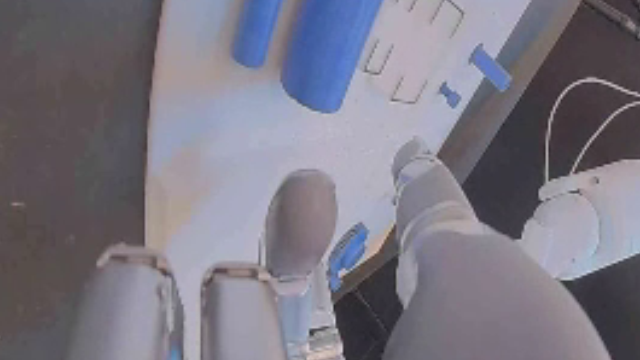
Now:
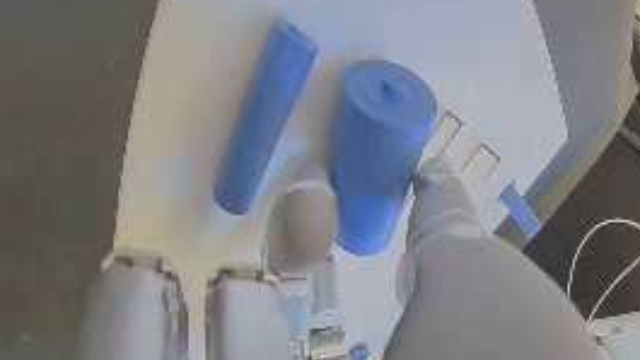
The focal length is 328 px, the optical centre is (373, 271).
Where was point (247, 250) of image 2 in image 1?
[256, 113]
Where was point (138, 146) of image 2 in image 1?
[169, 23]
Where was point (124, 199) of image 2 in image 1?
[156, 74]
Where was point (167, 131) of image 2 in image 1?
[191, 8]
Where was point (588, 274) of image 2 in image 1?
[564, 130]
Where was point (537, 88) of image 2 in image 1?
out of view
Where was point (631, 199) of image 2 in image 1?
[603, 61]
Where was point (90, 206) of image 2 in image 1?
[127, 86]
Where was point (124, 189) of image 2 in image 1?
[156, 65]
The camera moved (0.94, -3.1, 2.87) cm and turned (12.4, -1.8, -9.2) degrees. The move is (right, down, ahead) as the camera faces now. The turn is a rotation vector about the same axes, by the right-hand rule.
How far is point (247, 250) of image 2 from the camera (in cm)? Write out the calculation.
Match in image 1: (256, 113)
Lens distortion: too large to triangulate
Depth by eye ≈ 14.0 cm
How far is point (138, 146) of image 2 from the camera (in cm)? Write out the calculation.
Match in image 1: (169, 23)
Lens distortion: too large to triangulate
Depth by eye ≈ 7.9 cm
